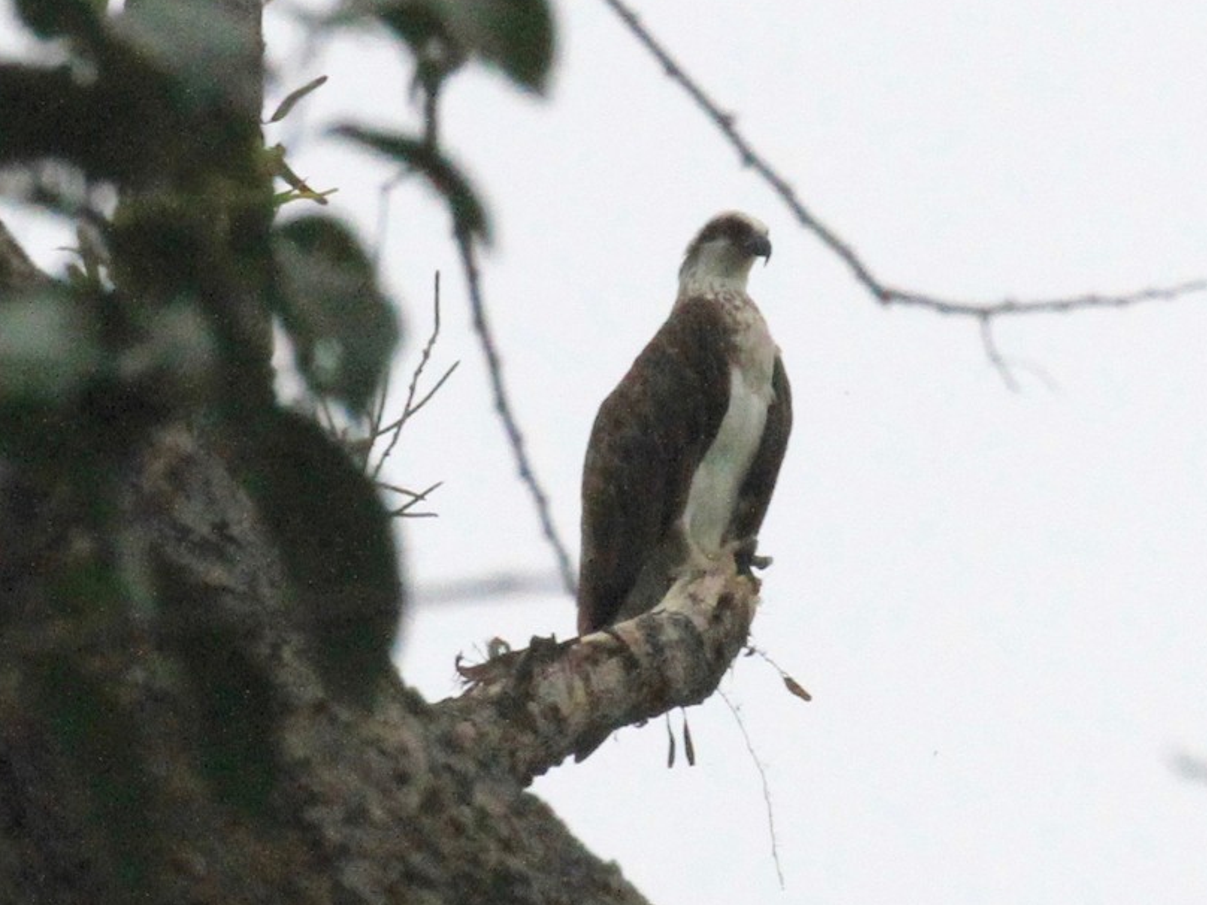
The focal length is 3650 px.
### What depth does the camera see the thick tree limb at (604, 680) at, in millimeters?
4084 millimeters

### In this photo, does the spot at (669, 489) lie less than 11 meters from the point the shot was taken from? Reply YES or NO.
YES

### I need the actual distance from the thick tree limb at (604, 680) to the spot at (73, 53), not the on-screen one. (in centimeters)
180.6 centimeters

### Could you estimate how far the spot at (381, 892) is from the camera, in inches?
123.5 inches

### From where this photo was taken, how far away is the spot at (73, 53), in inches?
93.4 inches

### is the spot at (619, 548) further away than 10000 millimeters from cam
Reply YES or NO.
NO

